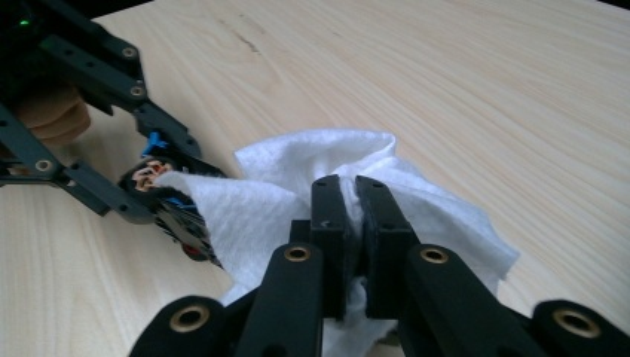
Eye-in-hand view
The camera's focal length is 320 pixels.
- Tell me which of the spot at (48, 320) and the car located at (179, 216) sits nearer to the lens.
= car located at (179, 216)
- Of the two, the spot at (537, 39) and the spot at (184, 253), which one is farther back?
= spot at (537, 39)
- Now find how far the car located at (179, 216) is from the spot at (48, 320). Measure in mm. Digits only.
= 98
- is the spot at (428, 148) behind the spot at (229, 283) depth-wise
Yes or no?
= Yes
